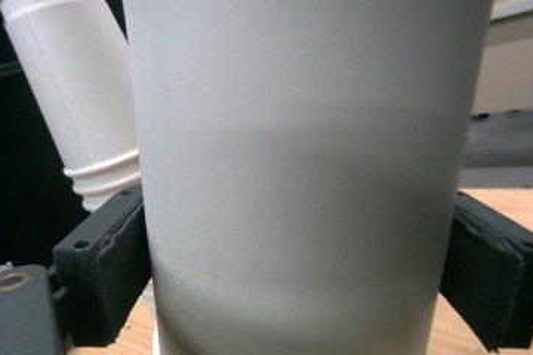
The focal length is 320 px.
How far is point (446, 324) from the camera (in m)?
0.29
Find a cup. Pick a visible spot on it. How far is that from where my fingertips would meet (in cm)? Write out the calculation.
Where the fingertips would meet: pixel (283, 196), depth: about 11.2 cm
Cup: pixel (301, 169), depth: about 5.2 cm
Ahead = object depth - fingertip depth = 5.2 - 11.2 = -6.0 cm
Right of the fingertips: about -0.2 cm
Down from the fingertips: about -0.8 cm
Straight-line distance = sqrt(ahead^2 + right^2 + down^2) = sqrt((-6.0)^2 + (-0.2)^2 + (-0.8)^2) = 6.1 cm
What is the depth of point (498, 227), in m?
0.07
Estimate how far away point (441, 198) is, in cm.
6.0
